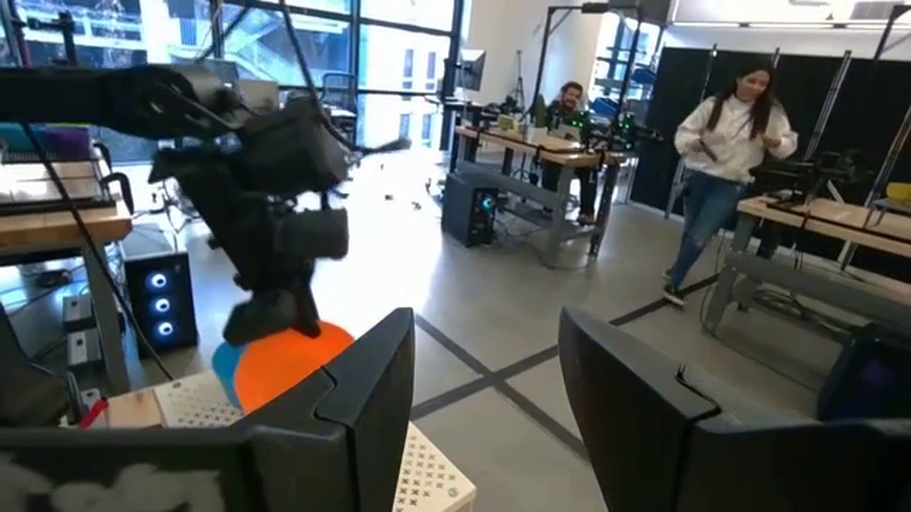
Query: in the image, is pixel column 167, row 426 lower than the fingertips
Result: Yes.
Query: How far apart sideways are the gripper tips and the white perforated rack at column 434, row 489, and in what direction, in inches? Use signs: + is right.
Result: -1.1
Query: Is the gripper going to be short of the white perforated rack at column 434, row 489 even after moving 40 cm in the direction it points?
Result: No.
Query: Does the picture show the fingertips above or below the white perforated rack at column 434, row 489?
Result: Above.
